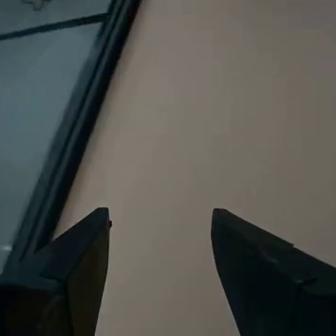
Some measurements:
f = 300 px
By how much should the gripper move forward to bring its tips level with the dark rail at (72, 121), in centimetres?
Approximately 20.5 cm.

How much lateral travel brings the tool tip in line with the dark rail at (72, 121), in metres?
0.078 m to the left.

